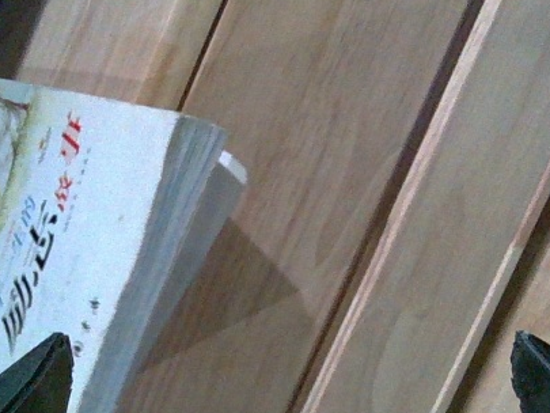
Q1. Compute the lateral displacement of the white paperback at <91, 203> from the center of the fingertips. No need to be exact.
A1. Estimate: 6cm left.

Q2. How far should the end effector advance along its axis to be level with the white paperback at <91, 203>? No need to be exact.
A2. 8cm more.

